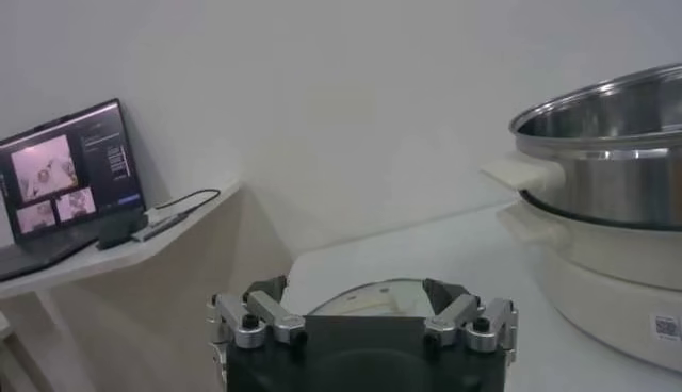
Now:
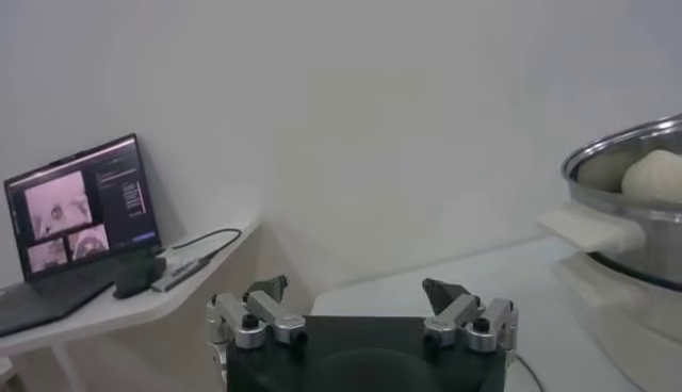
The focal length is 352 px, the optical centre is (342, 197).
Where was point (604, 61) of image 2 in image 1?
[572, 29]
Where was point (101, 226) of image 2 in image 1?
[87, 189]
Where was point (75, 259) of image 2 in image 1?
[62, 220]
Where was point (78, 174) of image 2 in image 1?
[63, 138]
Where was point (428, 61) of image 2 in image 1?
[403, 27]
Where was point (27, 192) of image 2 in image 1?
[13, 155]
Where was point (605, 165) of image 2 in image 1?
[555, 123]
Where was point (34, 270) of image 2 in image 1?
[23, 231]
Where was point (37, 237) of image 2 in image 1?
[25, 199]
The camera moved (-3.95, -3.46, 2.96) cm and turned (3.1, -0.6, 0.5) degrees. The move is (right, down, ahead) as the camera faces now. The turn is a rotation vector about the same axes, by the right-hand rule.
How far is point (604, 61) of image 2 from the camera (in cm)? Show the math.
Match in image 1: (572, 29)
Lens distortion: small
Without the rotation = (572, 29) rotated by (-3.1, 0.6, -0.5) degrees = (570, 49)
Disparity in x = 570 - 604 = -34 px
Pixels from centre = 570 - 342 = 228 px
Depth = (focal length * move right - pixels from centre * move ahead) / disparity = (352 * (-3.95) - 228 * 2.96) / (-34) = (-1390.4 - 674.88) / (-34) = -2065.28 / (-34) = 60.7 cm
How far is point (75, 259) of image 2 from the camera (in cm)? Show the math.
Match in image 1: (62, 220)
Lens distortion: small
Without the rotation = (62, 220) rotated by (-3.1, 0.6, -0.5) degrees = (67, 241)
Disparity in y = 241 - 259 = -18 px
Pixels from centre = 241 - 197 = 44 px
Depth = (focal length * move down - pixels from centre * move ahead) / disparity = (352 * (-3.46) - 44 * 2.96) / (-18) = (-1217.92 - 130.24) / (-18) = -1348.16 / (-18) = 74.9 cm
